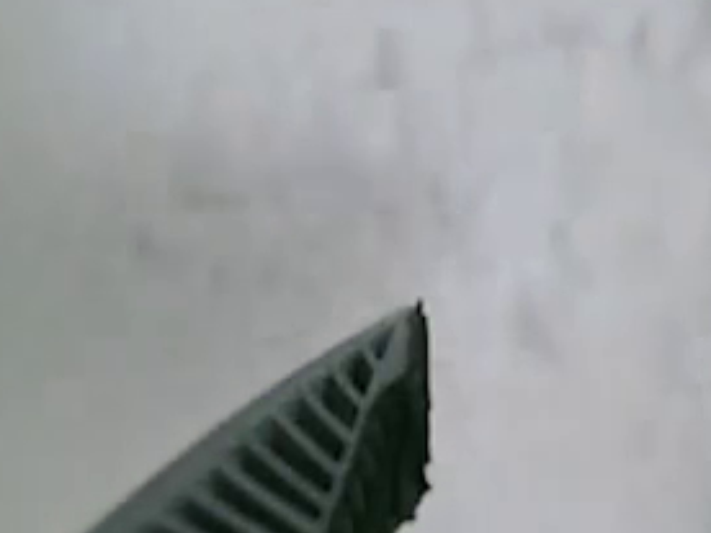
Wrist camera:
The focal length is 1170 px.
distance camera point (343, 9)
Answer in m. Number only.
0.208
How far off is point (513, 191) from whoever took this picture, in m? Number only.
0.200
Depth reading at point (57, 485), in m? Number only.
0.214
Determine whether point (557, 299) is located at a distance greater than 0.4 m from the camera.
No.
Say the depth of point (498, 441). Answer in m. Number only.
0.199
